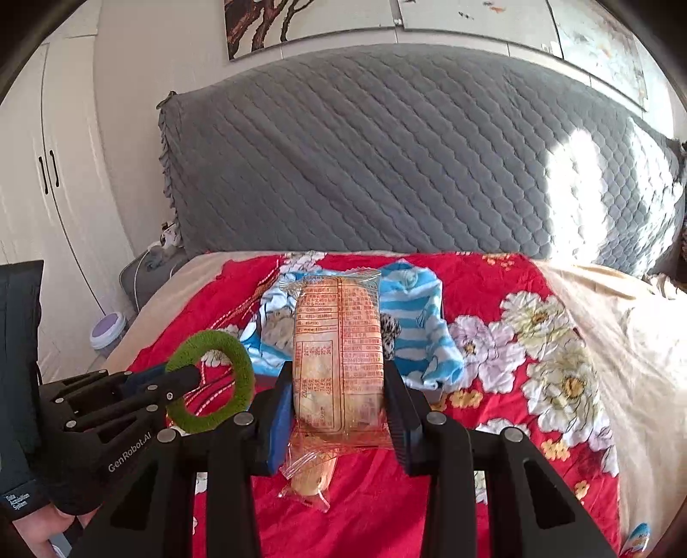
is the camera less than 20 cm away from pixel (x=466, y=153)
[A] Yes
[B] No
[B]

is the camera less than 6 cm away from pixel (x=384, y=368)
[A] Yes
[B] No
[B]

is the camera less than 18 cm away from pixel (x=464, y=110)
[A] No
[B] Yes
[A]

